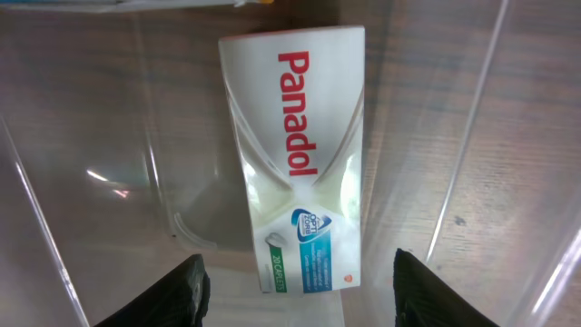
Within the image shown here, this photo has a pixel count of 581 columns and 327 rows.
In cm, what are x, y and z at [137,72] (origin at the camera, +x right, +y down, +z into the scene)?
(-7.0, -4.2, 13.7)

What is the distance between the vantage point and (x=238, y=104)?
0.364 ft

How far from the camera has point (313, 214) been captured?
0.129 m

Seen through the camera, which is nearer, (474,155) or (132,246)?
(474,155)

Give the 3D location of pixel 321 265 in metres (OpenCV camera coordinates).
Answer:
(0.016, 0.050, 0.141)

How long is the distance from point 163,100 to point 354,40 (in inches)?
3.66

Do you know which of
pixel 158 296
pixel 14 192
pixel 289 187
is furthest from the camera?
pixel 14 192

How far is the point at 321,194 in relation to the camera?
4.92 inches

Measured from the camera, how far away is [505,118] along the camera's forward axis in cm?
13.8

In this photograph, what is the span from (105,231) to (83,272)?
1.65 inches

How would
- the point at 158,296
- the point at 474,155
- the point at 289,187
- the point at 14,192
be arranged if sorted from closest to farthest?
the point at 158,296 < the point at 289,187 < the point at 474,155 < the point at 14,192

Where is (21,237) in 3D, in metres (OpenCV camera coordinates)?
(-0.166, 0.047, 0.182)

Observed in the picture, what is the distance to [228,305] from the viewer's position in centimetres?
19.8

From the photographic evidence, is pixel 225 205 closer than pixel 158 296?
No

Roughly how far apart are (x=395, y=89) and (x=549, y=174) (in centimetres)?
9.4

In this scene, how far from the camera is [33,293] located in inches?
7.97

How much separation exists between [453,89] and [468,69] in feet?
0.033

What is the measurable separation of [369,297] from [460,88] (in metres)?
0.135

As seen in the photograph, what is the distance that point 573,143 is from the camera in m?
0.142

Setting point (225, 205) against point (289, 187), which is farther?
point (225, 205)

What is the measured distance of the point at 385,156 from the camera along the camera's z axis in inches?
5.85

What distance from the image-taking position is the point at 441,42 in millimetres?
126

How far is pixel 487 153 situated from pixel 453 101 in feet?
0.113
